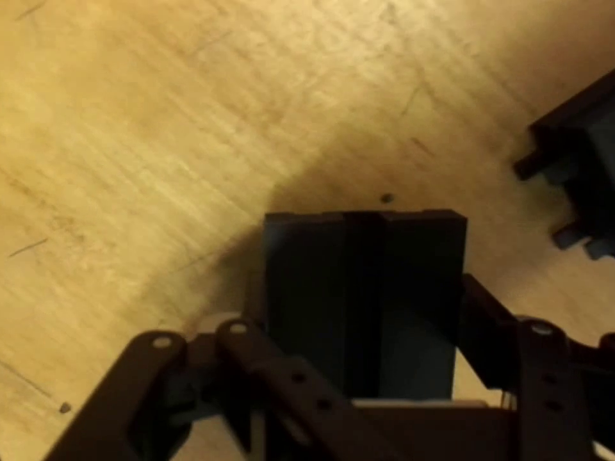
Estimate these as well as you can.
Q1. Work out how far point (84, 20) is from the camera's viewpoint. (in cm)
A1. 16.9 centimetres

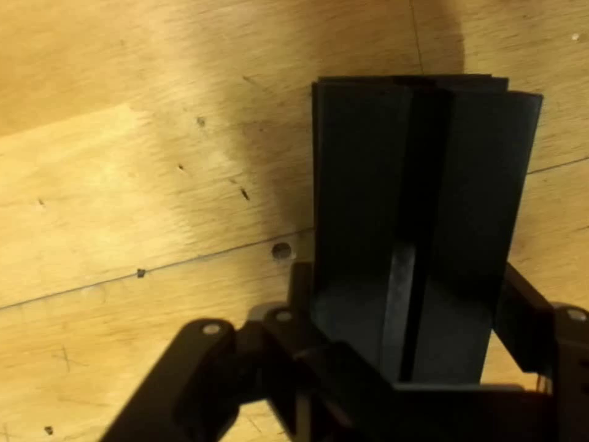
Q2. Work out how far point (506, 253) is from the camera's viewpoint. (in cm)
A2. 14.3 centimetres

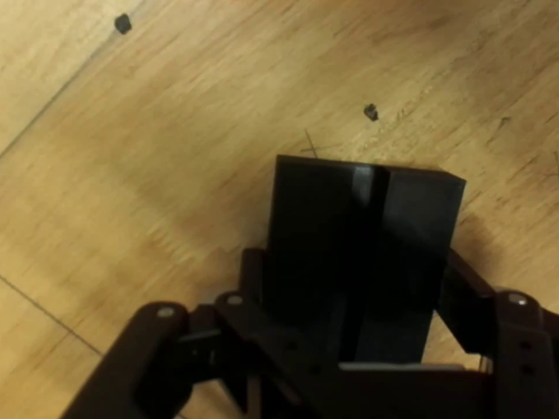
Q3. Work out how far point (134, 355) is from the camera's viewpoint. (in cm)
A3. 9.5 centimetres

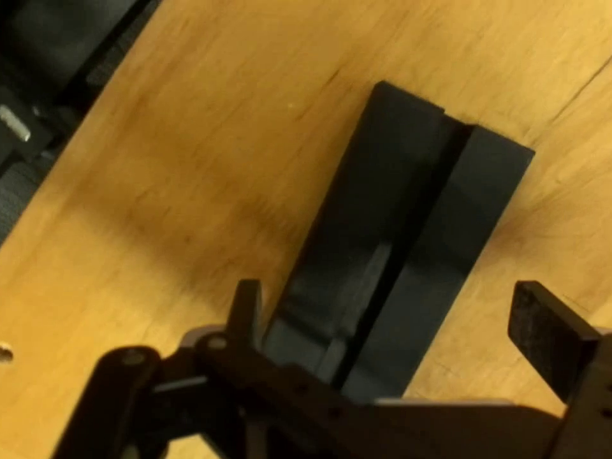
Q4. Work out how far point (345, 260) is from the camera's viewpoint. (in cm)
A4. 18.7 centimetres

